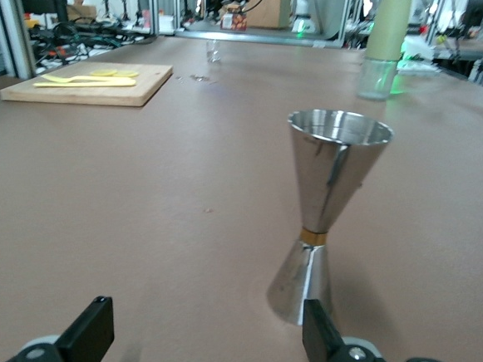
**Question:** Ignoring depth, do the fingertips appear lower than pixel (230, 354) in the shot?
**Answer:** no

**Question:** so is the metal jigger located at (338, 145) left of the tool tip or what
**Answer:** no

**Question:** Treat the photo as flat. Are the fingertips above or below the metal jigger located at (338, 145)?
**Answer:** below

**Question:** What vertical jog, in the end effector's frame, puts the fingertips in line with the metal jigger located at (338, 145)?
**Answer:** up 0.080 m

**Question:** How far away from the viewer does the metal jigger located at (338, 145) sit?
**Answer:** 0.121 m

